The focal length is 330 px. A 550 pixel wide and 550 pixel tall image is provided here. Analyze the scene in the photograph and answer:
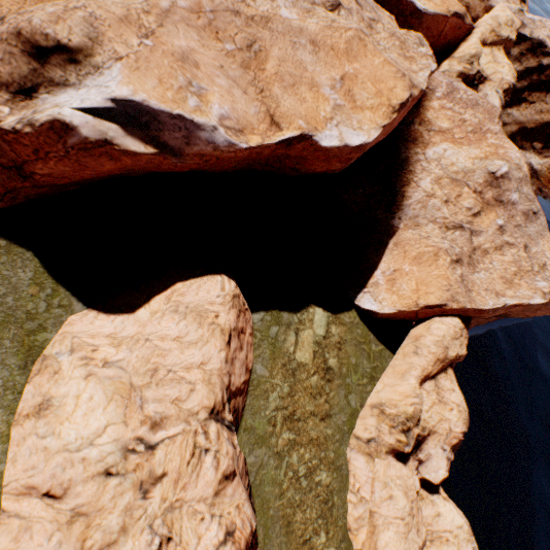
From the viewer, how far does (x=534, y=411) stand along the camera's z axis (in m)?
32.6

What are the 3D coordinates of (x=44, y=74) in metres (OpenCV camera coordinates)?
(-8.89, -7.72, 12.92)

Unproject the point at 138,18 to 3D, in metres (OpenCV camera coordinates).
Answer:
(-5.98, -11.26, 14.64)

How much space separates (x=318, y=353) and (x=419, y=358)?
7.50m

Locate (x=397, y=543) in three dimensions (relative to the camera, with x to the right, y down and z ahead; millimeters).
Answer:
(7018, 15421, 18693)

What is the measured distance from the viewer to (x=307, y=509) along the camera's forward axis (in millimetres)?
18374

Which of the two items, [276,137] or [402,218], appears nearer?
[276,137]

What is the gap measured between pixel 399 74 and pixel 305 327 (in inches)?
730

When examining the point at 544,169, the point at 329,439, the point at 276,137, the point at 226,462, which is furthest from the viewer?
the point at 544,169

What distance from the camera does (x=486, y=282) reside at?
91.7 feet

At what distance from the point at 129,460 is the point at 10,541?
3.84 meters

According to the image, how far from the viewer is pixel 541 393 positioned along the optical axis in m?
34.0

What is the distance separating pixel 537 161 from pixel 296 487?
61757 mm

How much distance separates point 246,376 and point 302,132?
13.7 metres

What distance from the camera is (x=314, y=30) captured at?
21.9m

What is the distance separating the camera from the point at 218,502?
13.1 metres

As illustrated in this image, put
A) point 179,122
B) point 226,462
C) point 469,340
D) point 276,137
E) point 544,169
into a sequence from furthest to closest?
point 544,169 → point 469,340 → point 276,137 → point 179,122 → point 226,462

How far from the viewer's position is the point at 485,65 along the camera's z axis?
143 feet

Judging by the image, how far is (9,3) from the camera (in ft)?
49.7

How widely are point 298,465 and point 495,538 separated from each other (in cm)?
1995

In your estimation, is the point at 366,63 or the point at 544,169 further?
the point at 544,169

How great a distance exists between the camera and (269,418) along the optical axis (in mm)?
18988

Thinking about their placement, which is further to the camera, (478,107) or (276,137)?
(478,107)
